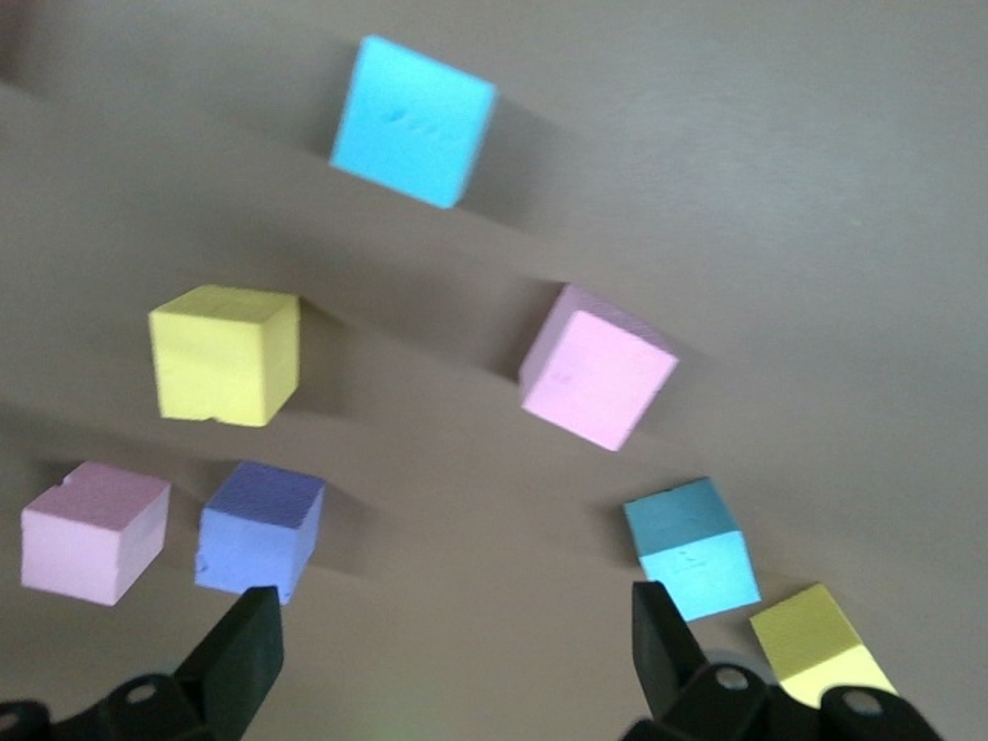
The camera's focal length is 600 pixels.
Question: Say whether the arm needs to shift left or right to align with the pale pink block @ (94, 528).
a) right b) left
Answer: b

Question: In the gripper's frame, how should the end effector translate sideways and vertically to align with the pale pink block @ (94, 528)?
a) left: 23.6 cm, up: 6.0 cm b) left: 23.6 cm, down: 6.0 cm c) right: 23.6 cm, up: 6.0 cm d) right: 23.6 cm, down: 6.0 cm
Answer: b

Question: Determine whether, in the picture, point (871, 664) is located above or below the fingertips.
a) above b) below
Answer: b

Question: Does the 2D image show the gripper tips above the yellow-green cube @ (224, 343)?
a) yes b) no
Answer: b

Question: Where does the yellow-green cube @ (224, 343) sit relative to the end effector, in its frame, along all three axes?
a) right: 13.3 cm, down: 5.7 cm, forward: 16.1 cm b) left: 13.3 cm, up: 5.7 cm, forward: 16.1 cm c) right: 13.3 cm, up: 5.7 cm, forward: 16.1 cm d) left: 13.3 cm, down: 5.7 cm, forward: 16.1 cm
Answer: b

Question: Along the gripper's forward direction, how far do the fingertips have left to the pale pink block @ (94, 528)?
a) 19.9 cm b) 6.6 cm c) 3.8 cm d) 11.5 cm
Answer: a

